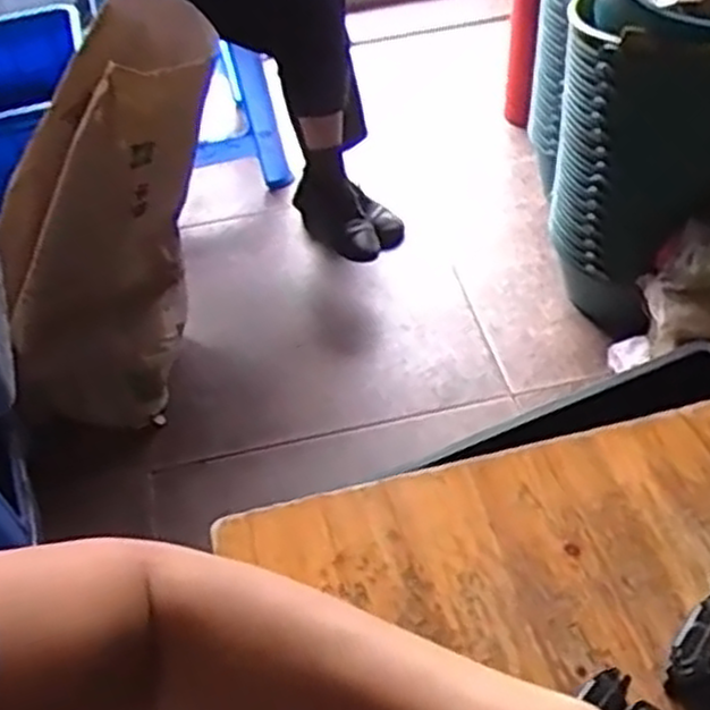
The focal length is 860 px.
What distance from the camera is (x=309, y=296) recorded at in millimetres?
1595

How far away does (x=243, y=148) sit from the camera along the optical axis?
5.501 ft

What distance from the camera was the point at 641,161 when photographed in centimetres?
127.7

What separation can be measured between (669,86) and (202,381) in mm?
833

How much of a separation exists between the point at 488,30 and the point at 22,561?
2.089 metres

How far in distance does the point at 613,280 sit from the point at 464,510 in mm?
1060

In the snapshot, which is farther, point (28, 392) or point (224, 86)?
point (224, 86)

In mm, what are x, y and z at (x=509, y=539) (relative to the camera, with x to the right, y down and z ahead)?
(77, 92, 429)

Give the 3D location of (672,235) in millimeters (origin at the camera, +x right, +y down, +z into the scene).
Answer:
(487, -184, 1345)

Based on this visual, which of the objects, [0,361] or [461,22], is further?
[461,22]

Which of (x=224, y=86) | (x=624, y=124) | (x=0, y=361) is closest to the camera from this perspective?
(x=0, y=361)

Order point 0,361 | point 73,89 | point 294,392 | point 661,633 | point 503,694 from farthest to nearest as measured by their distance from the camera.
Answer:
point 294,392
point 73,89
point 0,361
point 661,633
point 503,694

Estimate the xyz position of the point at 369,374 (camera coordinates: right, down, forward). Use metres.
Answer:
(0.024, 0.034, 1.492)

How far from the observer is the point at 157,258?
1358mm

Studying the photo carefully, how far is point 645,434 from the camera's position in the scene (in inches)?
18.38

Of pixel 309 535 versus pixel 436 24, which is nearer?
pixel 309 535

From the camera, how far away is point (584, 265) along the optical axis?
1.418m

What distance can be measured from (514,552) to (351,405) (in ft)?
3.426

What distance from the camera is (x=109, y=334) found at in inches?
52.25

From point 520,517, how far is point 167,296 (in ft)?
3.408

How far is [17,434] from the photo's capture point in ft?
4.241

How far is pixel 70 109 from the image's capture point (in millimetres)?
1127
